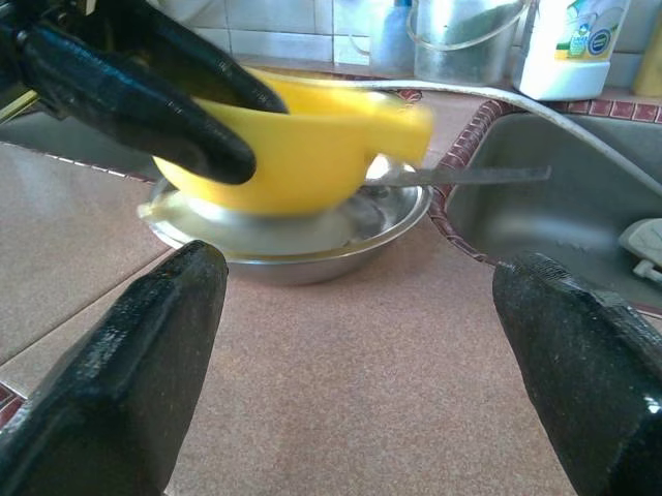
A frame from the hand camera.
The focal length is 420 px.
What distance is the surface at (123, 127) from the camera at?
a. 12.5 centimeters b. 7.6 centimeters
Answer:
a.
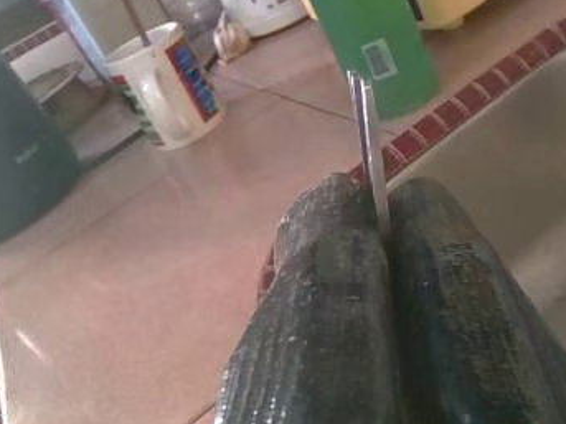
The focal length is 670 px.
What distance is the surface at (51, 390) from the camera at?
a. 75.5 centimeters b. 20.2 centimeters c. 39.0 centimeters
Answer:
c.
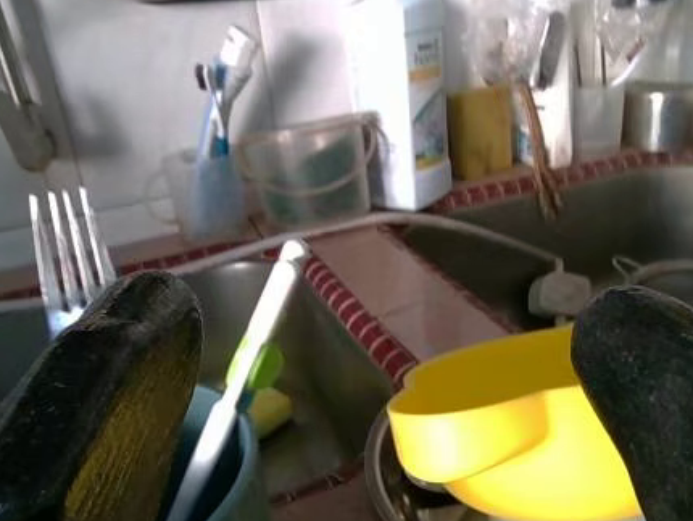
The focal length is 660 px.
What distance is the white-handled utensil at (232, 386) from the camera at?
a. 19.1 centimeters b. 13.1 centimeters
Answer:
a.
